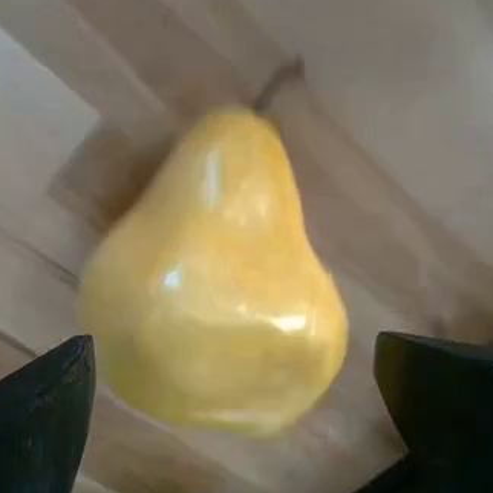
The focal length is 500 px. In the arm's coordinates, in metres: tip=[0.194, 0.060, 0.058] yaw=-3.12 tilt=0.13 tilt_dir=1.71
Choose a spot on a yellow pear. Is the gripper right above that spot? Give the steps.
Yellow pear: at (210, 311)
Spot straight below the gripper: (237, 345)
Error right in the picture ≈ -0.007 m
Error up in the picture ≈ 0.008 m
Picture right, in the arm's axes = (cos(yaw), sin(yaw)) = (cos(-3.12), sin(-3.12)) = (-1.000, -0.022)
Picture up, in the arm's axes = (-sin(yaw), cos(yaw)) = (0.022, -1.000)
Move = error right × picture right + error up × picture up = -0.007 × (-1.000, -0.022) + 0.008 × (0.022, -1.000) = (0.007, -0.008) m
Target = tip + move = (0.194, 0.060) + (0.007, -0.008) = (0.201, 0.052) m
Length of the move = √(0.007² + (-0.008)²) = 0.011 m
Lined up (within 0.02 m)? 0.011 < 0.02, so yes
